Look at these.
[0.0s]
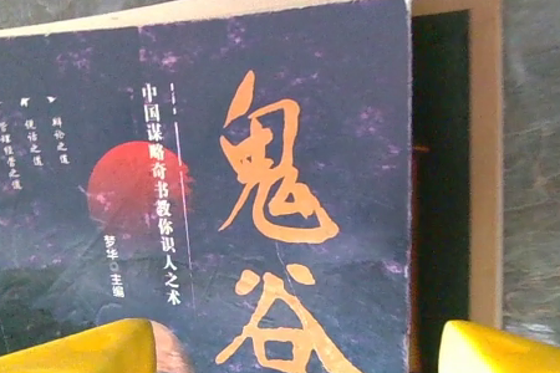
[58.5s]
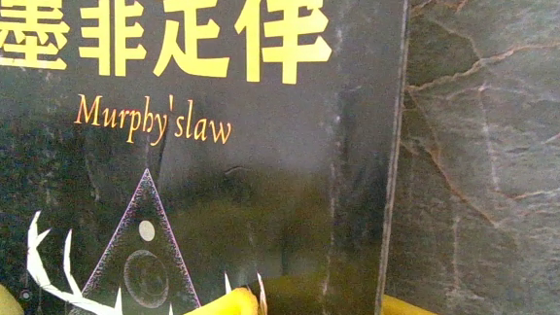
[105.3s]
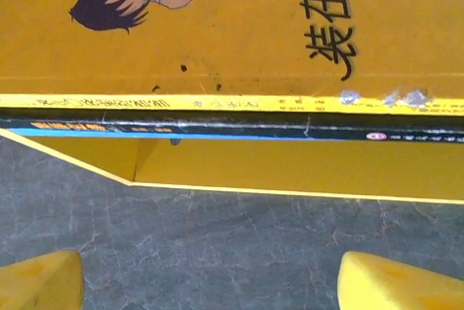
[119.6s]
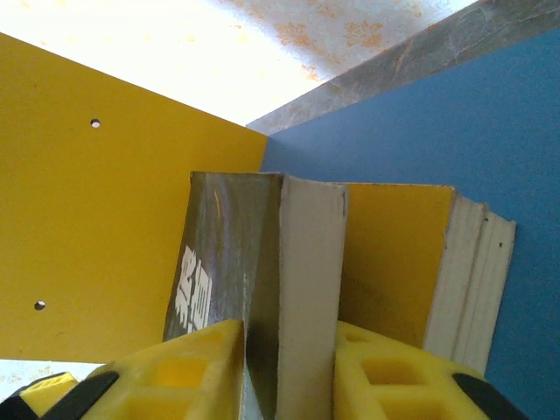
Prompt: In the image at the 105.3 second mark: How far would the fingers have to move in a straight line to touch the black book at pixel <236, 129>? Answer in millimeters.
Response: 56

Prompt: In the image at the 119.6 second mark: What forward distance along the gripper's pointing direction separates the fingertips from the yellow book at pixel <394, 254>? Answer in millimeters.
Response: 12

